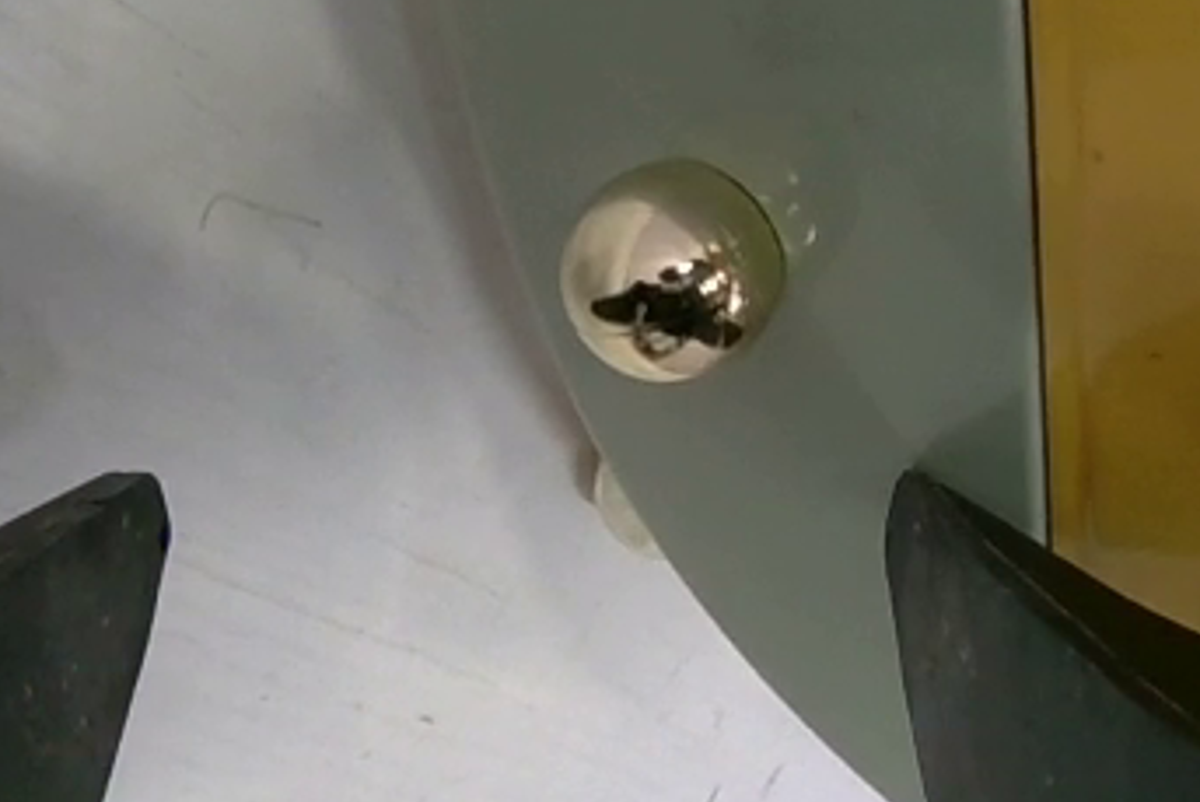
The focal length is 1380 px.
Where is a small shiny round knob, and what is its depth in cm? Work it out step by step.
Position in the image: (673, 264)
Opposite edges: (579, 329), (762, 212)
Size in the image = sqrt((762 - 579)^2 + (329 - 212)^2) = 217 px
Real size ≈ 2.2 cm
Depth = focal length * real size / size in the image = 1380 * 2.2 / 217 = 14.0 cm
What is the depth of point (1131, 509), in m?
0.120
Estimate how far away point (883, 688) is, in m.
0.167
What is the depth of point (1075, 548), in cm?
12.8
